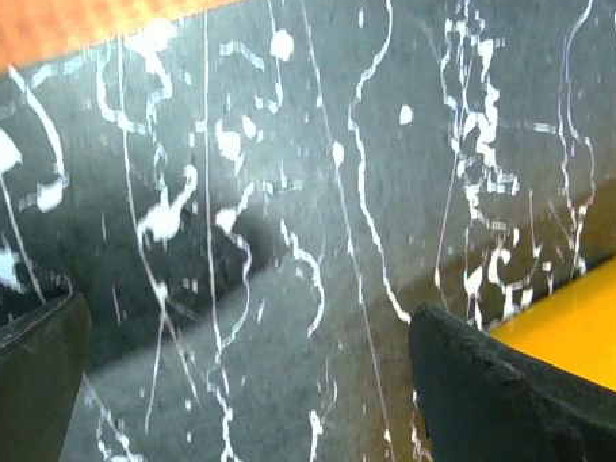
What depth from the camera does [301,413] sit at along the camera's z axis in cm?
19.6

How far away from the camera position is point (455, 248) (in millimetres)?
213

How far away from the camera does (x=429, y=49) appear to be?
0.600ft

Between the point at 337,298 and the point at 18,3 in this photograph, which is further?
the point at 337,298

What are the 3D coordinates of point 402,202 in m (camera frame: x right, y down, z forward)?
(0.030, -0.009, 0.194)

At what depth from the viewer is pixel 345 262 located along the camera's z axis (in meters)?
0.188

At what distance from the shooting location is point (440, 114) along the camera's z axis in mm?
192

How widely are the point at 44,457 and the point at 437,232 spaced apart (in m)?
0.142

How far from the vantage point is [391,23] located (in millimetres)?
173

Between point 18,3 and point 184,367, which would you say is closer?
point 18,3

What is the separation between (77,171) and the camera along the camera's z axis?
0.136m

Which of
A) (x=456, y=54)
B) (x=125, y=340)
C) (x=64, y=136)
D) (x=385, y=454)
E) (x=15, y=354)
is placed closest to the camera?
(x=15, y=354)

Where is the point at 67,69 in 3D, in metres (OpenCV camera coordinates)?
(-0.055, -0.037, 0.129)

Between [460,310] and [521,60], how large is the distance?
3.57 inches

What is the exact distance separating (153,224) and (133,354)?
3.7cm

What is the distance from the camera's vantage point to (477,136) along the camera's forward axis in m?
0.204

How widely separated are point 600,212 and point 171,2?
0.198 meters

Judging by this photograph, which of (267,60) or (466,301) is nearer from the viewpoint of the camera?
(267,60)

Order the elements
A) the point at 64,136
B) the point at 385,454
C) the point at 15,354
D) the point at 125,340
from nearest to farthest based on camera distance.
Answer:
1. the point at 15,354
2. the point at 64,136
3. the point at 125,340
4. the point at 385,454

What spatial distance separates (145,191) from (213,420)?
76 mm

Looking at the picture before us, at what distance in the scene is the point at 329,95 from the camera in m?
0.168

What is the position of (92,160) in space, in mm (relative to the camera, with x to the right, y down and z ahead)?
(-52, -17, 137)
